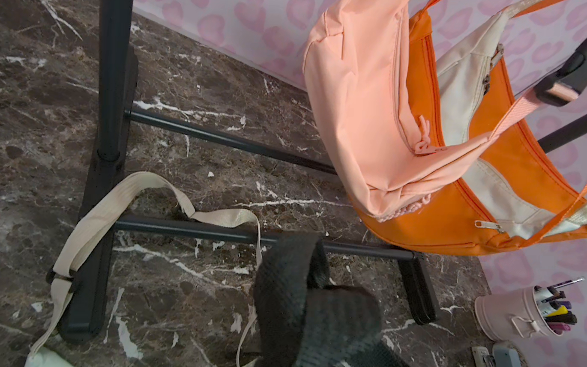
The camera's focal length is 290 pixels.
Of the two, the surface at x=222, y=138 and the surface at x=172, y=270, the one nearest the camera is the surface at x=172, y=270.
Taking depth into account, the surface at x=222, y=138 and the surface at x=446, y=63 are 0.33 metres apart.
The distance of the surface at x=519, y=118 from the surface at x=142, y=72 is about 0.51 metres.
The camera sees the surface at x=519, y=118 at a depth of 0.30 metres.
